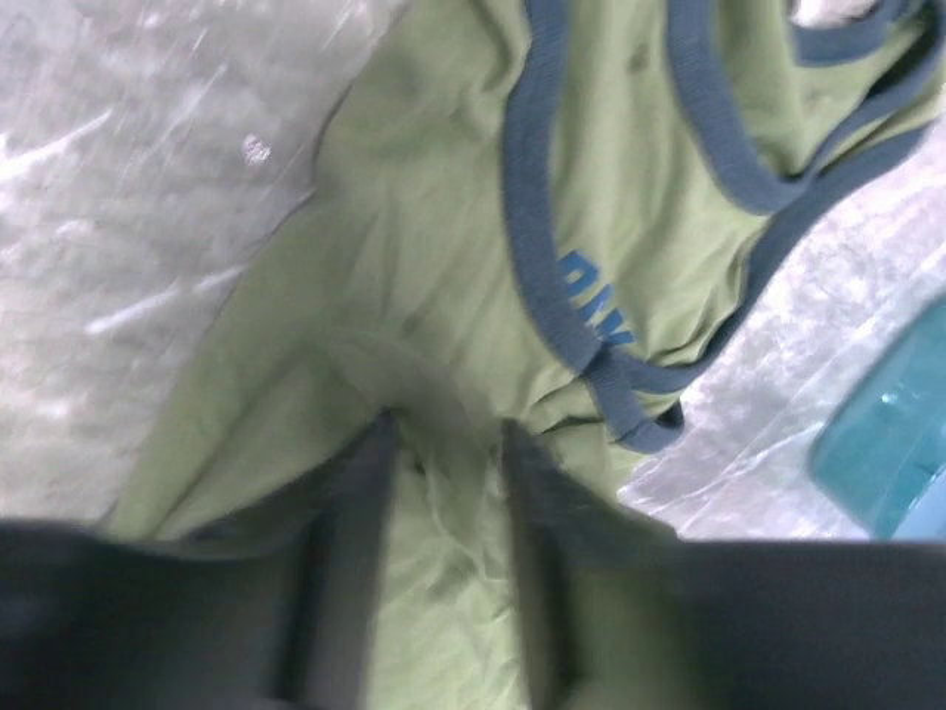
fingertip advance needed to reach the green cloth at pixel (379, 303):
4.9 centimeters.
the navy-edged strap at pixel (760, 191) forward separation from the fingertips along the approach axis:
12.4 centimeters.
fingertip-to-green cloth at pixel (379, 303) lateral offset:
2.4 centimeters to the left.
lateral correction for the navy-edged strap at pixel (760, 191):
Right.
